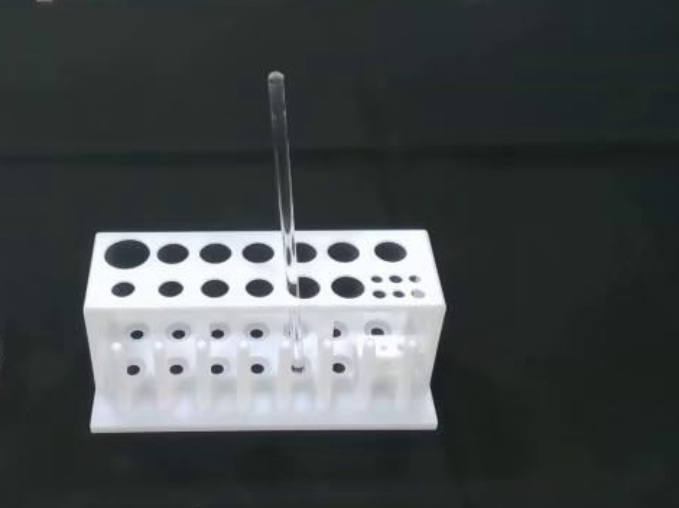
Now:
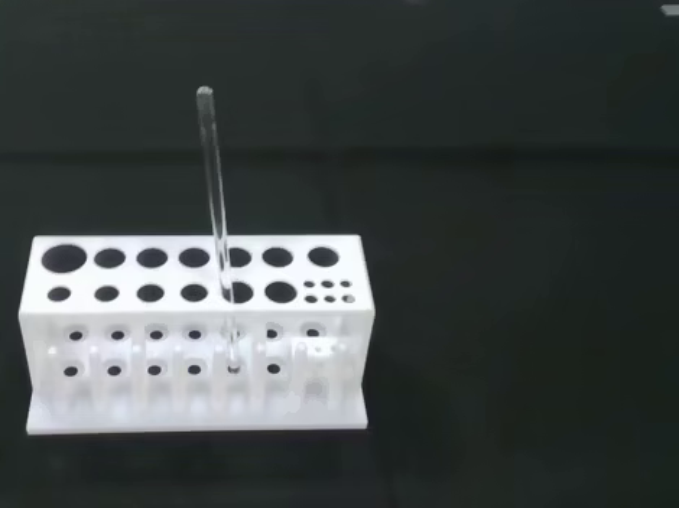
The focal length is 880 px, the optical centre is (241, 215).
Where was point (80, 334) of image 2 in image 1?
[141, 332]
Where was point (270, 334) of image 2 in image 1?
[335, 332]
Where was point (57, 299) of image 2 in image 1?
[121, 294]
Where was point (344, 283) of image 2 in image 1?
[413, 278]
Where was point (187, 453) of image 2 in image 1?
[252, 453]
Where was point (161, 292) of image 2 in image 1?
[225, 287]
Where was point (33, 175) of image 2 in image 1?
[91, 175]
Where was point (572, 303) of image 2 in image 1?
[648, 302]
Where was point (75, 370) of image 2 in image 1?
[137, 368]
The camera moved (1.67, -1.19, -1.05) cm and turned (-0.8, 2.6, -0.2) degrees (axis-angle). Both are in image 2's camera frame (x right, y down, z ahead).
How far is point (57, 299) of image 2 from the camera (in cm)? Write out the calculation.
In image 1: (121, 294)
Lens distortion: small
Corrected for the turn = (121, 294) rotated by (0.8, -2.6, 0.2) degrees = (80, 282)
Parallax in x = 80 − 57 = 23 px
Pixels from centre = 80 − 241 = -161 px
Depth = (focal length × move right − pixels from centre × move ahead) ÷ parallax = (880 × 1.67 − (-161) × (-1.05)) ÷ 23 = (1469.6 − 169.05) ÷ 23 = 1300.55 ÷ 23 = 56.5 cm
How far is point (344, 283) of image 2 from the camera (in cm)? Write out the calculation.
In image 1: (413, 278)
Lens distortion: small
Corrected for the turn = (413, 278) rotated by (0.8, -2.6, 0.2) degrees = (372, 266)
Parallax in x = 372 − 344 = 28 px
Pixels from centre = 372 − 241 = 131 px
Depth = (focal length × move right − pixels from centre × move ahead) ÷ parallax = (880 × 1.67 − 131 × (-1.05)) ÷ 28 = (1469.6 − (-137.55)) ÷ 28 = 1607.15 ÷ 28 = 57.4 cm
